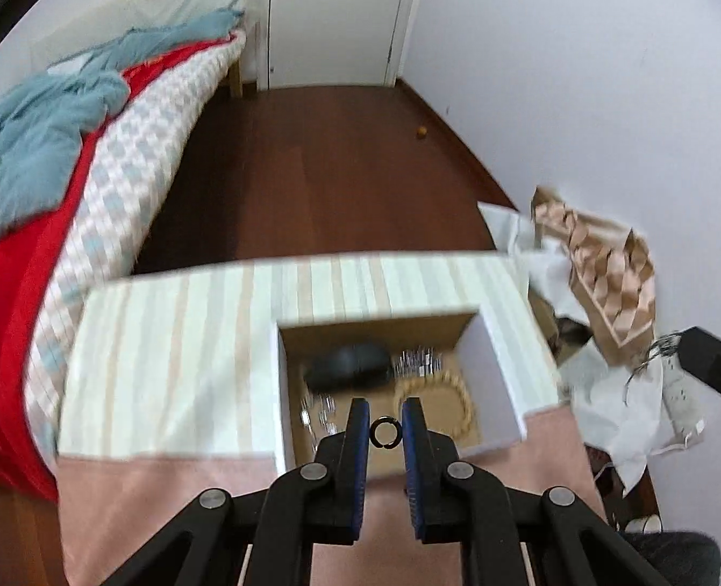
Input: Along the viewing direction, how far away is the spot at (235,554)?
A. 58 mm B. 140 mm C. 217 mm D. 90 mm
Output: A
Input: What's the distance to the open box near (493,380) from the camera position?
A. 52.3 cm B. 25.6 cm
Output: B
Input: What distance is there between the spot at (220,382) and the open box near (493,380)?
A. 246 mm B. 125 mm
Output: A
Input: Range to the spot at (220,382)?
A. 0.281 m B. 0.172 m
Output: A
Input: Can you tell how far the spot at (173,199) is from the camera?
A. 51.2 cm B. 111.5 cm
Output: B
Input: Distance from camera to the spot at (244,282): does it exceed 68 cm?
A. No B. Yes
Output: A
